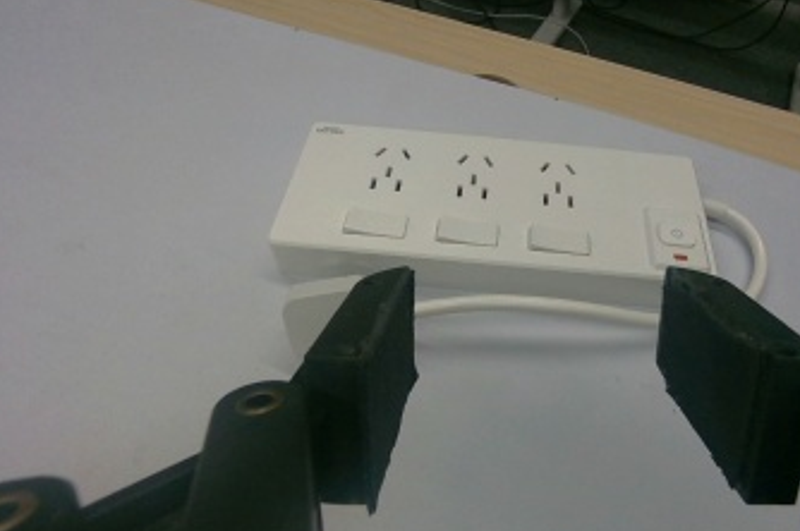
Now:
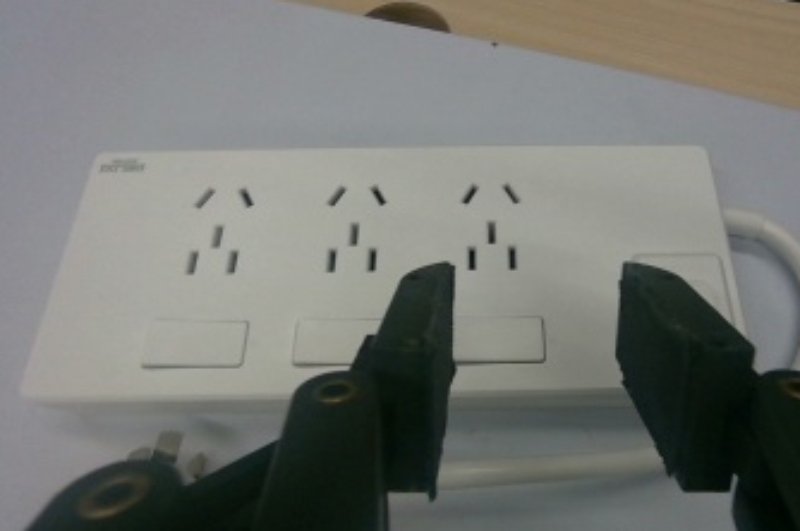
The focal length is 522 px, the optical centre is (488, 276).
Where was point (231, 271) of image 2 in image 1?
[397, 190]
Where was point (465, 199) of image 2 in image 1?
[542, 169]
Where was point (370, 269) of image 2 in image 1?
[483, 197]
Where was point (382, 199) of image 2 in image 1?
[490, 164]
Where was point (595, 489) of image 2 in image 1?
[614, 347]
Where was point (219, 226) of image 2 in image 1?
[389, 166]
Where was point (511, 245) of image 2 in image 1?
[570, 195]
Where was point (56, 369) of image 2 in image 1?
[290, 228]
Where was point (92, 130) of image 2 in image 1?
[291, 119]
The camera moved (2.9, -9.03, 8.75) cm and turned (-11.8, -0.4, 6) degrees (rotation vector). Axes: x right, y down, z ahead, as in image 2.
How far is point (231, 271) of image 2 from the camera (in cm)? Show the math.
Match in image 1: (397, 190)
Lens distortion: small
Corrected for the turn = (397, 190) rotated by (11.8, 0.4, -6) degrees = (381, 85)
Disparity in y = 85 - 271 = -186 px
Pixels from centre = 85 - 276 = -191 px
Depth = (focal length × move down - pixels from centre × move ahead) / disparity = (522 × (-9.03) - (-191) × 8.75) / (-186) = (-4713.66 - (-1671.25)) / (-186) = -3042.41 / (-186) = 16.4 cm
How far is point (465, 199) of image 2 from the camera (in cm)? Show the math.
Match in image 1: (542, 169)
Lens distortion: small
Corrected for the turn = (542, 169) rotated by (11.8, 0.4, -6) degrees = (531, 45)
Disparity in y = 45 - 199 = -154 px
Pixels from centre = 45 - 276 = -231 px
Depth = (focal length × move down - pixels from centre × move ahead) / disparity = (522 × (-9.03) - (-231) × 8.75) / (-154) = (-4713.66 - (-2021.25)) / (-154) = -2692.41 / (-154) = 17.5 cm
